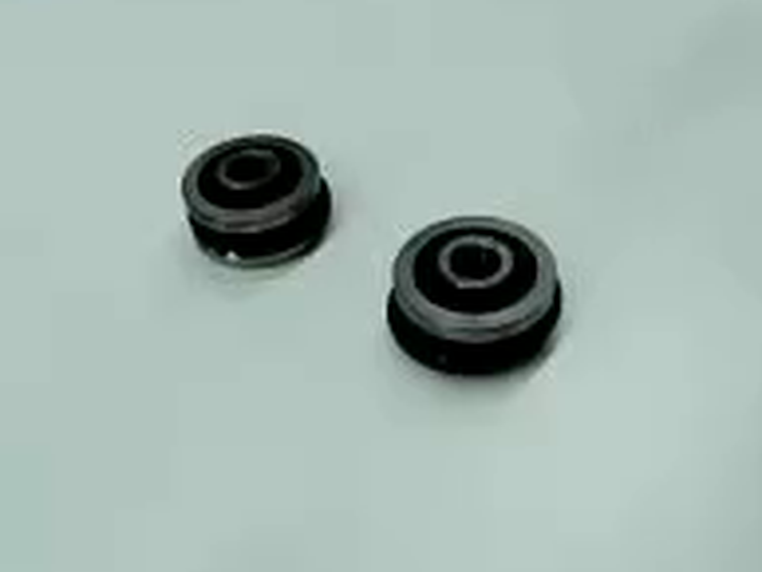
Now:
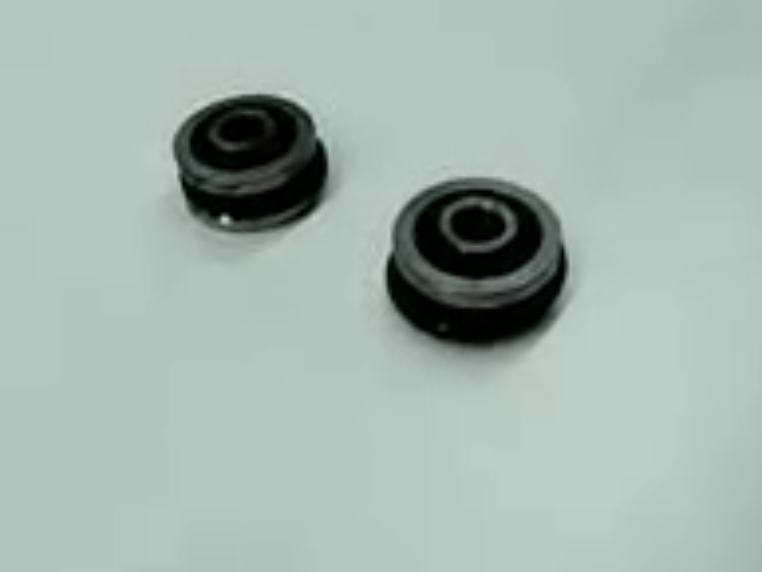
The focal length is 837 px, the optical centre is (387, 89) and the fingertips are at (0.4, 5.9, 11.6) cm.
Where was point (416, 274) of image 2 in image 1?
[416, 310]
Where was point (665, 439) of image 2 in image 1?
[660, 466]
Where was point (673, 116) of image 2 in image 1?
[669, 148]
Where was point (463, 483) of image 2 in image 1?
[462, 510]
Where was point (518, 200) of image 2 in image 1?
[514, 237]
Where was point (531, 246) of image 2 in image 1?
[526, 282]
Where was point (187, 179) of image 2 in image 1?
[195, 217]
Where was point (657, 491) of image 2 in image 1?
[652, 516]
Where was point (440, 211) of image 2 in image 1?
[439, 248]
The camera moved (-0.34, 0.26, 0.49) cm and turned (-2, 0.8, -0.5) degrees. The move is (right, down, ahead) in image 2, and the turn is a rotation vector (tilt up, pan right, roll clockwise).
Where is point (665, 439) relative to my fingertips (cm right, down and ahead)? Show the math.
Match in image 1: (660, 466)
Lens distortion: significant, but it mostly cancels in the depth
Corrected for the turn = (660, 466) rotated by (2, -0.8, 0.5) degrees = (640, 432)
Shift in x = 640 - 665 = -25 px
Pixels from centre = 640 - 387 = 253 px
Depth = (focal length * move right - pixels from centre * move ahead) / shift = (837 * (-0.34) - 253 * 0.49) / (-25) = (-284.58 - 123.97) / (-25) = -408.55 / (-25) = 16.3 cm
Right of the camera: about 6.1 cm
Down from the camera: about 7.6 cm
From the fingertips = (right, down, depth) - fingertips = (6.1, 7.6, 16.3) - (0.4, 5.9, 11.6) = (5.7, 1.7, 4.7) cm
Between the fingers? no
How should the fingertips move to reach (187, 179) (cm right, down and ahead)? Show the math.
Match in image 1: (195, 217)
Lens distortion: small
Corrected for the turn = (195, 217) rotated by (2, -0.8, 0.5) degrees = (183, 186)
Shift in y = 186 - 179 = 7 px, too small to triangulate
Estimated depth: about 22.9 cm
Right of the camera = (x - centre x) * depth / focal length = (187 - 387) * 22.9 / 837 = -5.5 cm
Down from the camera = (y - centre y) * depth / focal length = (179 - 89) * 22.9 / 837 = 2.5 cm
From the fingertips = (right, down, depth) - fingertips = (-5.5, 2.5, 22.9) - (0.4, 5.9, 11.6) = (-5.9, -3.4, 11.3) cm
Between the fingers? no
